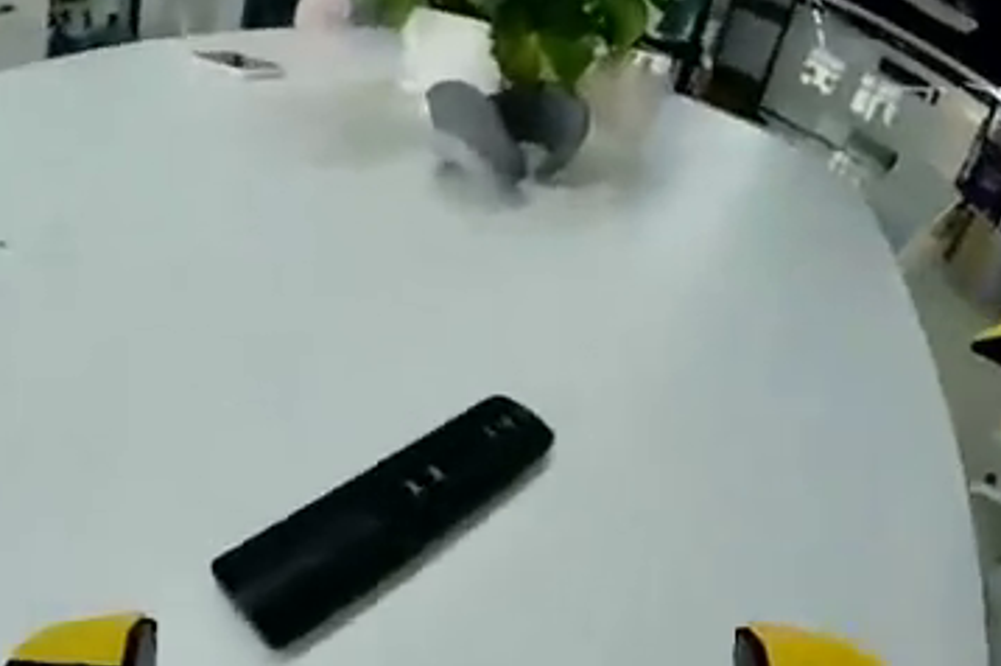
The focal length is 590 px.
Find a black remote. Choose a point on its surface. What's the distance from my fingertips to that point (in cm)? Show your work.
Where the fingertips would meet: at (441, 564), depth ~ 12.4 cm
Black remote: at (306, 566), depth ~ 18.1 cm
Forward = object depth - fingertip depth = 18.1 - 12.4 = 5.7 cm
Right of the fingertips ~ -4.6 cm
Down from the fingertips ~ 2.5 cm
Total distance = sqrt(forward**2 + right**2 + down**2) = sqrt(5.7**2 + (-4.6)**2 + 2.5**2) = 7.7 cm
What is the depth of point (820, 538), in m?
0.24
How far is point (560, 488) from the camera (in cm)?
24.7
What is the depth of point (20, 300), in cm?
26.1
